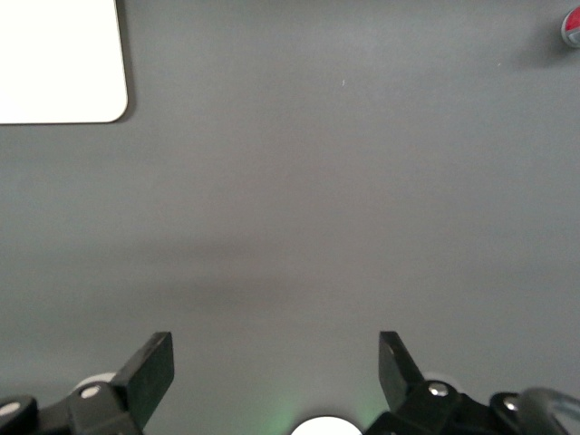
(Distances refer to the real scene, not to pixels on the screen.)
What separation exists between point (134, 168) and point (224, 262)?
0.198 metres

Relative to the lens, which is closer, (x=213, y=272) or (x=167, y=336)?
(x=167, y=336)

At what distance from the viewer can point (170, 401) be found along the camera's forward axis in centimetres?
62.2

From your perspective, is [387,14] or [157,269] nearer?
[387,14]

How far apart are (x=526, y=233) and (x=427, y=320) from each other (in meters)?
0.211

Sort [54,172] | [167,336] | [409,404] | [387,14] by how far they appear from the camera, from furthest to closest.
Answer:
[54,172] > [387,14] > [167,336] > [409,404]

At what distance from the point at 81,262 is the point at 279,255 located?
1.057 feet

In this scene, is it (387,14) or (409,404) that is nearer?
(409,404)

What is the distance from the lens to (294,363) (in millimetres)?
604

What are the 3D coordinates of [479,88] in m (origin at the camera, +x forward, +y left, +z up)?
(0.498, -0.267, 0.187)

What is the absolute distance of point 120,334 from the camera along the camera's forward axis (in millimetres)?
591

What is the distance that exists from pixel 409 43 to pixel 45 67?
1.676ft

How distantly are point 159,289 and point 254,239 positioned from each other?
181mm

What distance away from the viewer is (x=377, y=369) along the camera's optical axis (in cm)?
60.0

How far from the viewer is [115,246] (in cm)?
55.5

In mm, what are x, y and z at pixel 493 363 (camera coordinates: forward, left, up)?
(602, -347, -254)

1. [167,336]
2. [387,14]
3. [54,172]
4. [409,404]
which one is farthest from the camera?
[54,172]

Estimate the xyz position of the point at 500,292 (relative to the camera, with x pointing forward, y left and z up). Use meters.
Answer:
(0.573, -0.342, -0.123)

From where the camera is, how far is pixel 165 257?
56.0 cm

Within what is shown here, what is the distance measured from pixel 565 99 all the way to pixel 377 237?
337 millimetres

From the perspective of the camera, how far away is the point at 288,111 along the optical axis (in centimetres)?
50.3

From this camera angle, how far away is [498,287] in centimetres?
57.2

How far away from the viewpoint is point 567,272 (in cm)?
56.8
